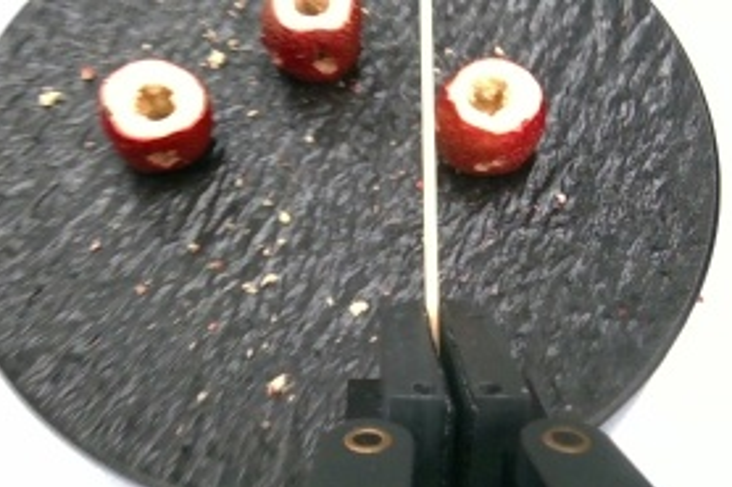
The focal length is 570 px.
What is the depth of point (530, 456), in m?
0.068
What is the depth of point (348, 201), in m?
0.164
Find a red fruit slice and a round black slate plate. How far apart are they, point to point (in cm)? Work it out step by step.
Red fruit slice: at (156, 106), depth ≈ 15.8 cm
Round black slate plate: at (109, 256), depth ≈ 15.2 cm
Gap in the image plane ≈ 4.4 cm
Depth gap = 15.8 - 15.2 = 0.6 cm
Total distance = sqrt(gap in the image plane^2 + depth gap^2) = sqrt(4.4^2 + 0.6^2) = 4.4 cm
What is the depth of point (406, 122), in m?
0.174
